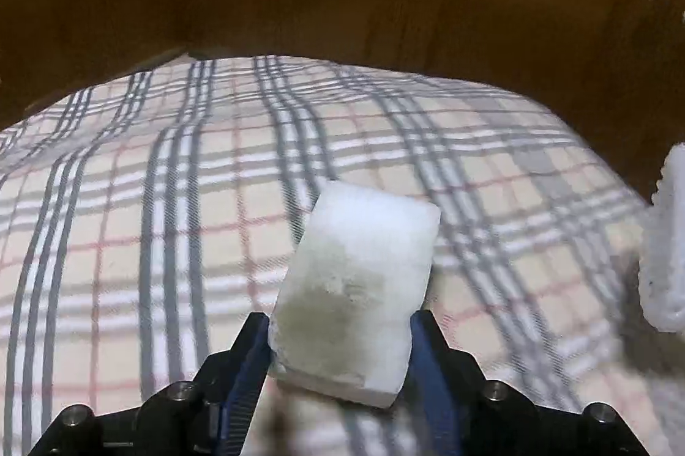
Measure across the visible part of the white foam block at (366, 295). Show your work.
Real span ≈ 4.5 cm
Endpoints: (285, 276), (418, 308)
Span in pixels = √((418 - 285)² + (308 - 276)²) = 137 px
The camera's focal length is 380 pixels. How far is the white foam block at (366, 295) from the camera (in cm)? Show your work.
Depth = focal length × real span / span in pixels = 380 × 4.5 / 137 = 12.5 cm
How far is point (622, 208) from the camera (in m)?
0.211
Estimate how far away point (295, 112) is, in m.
0.253
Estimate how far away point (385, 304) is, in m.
0.120
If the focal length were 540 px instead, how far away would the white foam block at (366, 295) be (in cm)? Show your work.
Depth = focal length × real span / span in pixels = 540 × 4.5 / 137 = 17.7 cm
